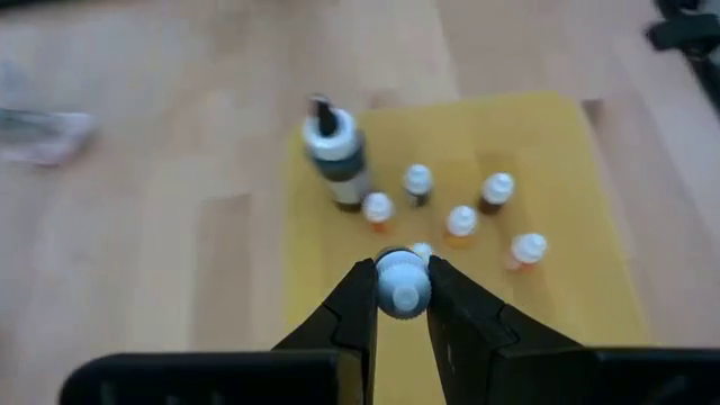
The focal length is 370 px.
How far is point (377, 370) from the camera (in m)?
0.243
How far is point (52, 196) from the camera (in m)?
0.326
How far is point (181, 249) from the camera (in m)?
0.293
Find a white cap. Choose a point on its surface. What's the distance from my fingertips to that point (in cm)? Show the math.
Where the fingertips would meet: at (396, 269), depth ≈ 11.0 cm
White cap: at (464, 217), depth ≈ 23.1 cm
Ahead = object depth - fingertip depth = 23.1 - 11.0 = 12.1 cm
Right of the fingertips ≈ 5.4 cm
Down from the fingertips ≈ -1.2 cm
Total distance = √(ahead² + right² + down²) = √(12.1² + 5.4² + (-1.2)²) = 13.3 cm
